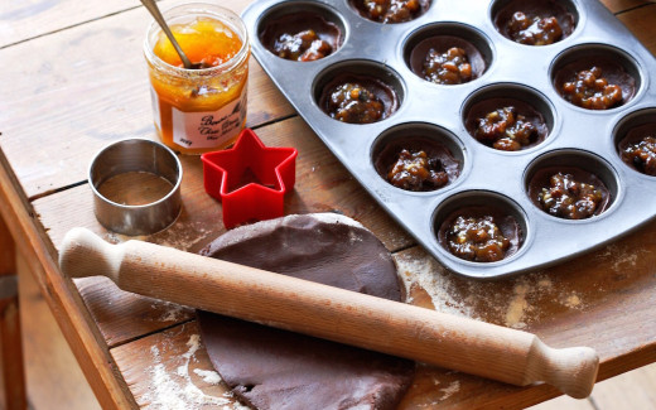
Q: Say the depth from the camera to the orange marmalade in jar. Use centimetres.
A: 96.3
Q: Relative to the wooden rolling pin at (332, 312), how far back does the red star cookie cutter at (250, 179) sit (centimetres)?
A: 13.6
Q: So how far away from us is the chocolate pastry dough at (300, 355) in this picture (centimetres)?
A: 89.0
